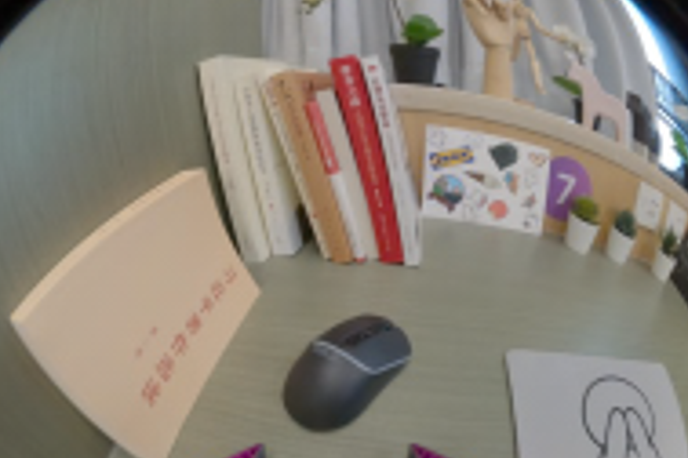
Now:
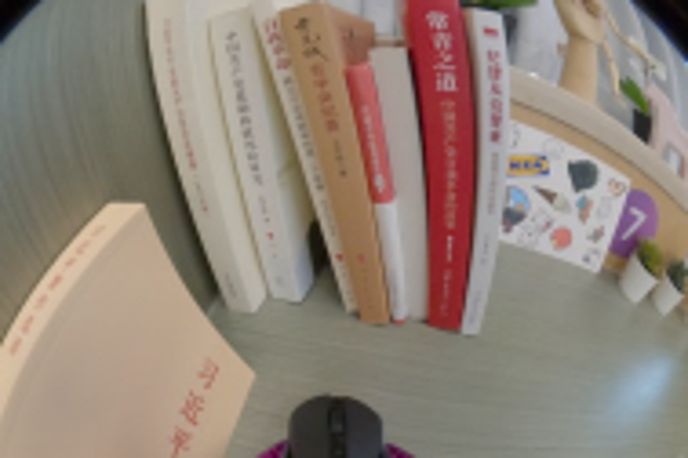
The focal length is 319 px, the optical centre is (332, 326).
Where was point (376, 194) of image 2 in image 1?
[328, 169]
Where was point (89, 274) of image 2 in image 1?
[177, 190]
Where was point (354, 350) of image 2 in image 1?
[328, 277]
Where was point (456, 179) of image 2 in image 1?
[371, 153]
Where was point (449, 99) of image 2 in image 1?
[358, 110]
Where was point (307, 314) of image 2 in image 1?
[297, 261]
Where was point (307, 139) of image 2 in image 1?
[288, 143]
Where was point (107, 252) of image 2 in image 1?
[186, 185]
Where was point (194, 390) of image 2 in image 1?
[220, 279]
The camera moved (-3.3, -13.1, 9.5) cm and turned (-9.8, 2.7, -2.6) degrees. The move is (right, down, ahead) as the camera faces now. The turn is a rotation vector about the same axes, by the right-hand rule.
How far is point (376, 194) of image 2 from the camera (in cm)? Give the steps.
Same point in image 1: (328, 169)
Lens distortion: too large to triangulate
Depth ≈ 16.8 cm
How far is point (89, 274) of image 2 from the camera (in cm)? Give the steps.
Same point in image 1: (177, 190)
Lens distortion: too large to triangulate
Depth ≈ 9.7 cm
